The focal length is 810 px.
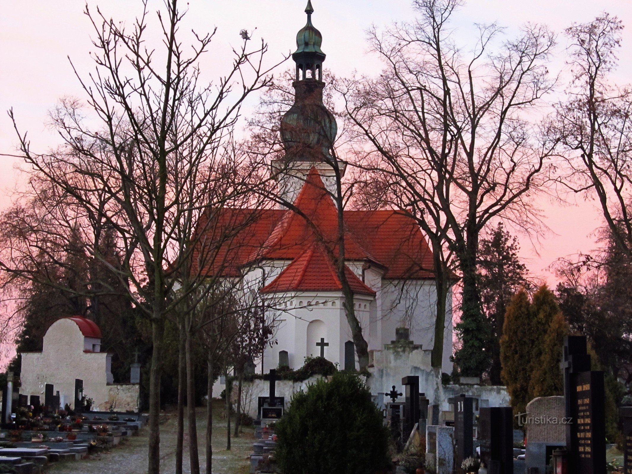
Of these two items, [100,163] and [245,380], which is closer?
[100,163]

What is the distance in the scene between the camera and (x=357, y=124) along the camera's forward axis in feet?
83.5

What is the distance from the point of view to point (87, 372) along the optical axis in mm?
27969

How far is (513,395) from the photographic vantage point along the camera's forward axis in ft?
69.2

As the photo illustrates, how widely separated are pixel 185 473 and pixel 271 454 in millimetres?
1660

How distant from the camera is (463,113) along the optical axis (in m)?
26.4

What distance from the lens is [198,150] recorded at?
8.45 meters

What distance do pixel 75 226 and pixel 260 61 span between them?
253 inches

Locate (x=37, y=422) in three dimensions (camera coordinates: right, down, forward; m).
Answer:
(-6.30, 4.20, 18.27)

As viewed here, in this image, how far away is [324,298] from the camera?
29719 mm

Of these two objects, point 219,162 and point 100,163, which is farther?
point 219,162

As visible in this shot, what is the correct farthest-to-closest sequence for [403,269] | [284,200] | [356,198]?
[403,269]
[356,198]
[284,200]

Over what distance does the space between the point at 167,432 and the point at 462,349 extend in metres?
9.61

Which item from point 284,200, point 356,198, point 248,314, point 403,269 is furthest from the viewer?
point 403,269

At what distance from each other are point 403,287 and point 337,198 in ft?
12.3

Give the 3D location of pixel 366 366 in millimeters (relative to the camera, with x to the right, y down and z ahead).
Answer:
(1595, 4094, 25609)

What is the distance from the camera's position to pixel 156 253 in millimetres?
7832

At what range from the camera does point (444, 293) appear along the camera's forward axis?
26.6 meters

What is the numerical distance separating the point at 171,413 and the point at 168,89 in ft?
79.1

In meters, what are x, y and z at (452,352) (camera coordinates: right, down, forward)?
(6.08, 5.16, 36.09)

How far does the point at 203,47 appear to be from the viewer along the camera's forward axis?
8.40m

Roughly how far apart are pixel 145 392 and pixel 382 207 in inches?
442

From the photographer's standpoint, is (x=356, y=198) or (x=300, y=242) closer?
(x=300, y=242)
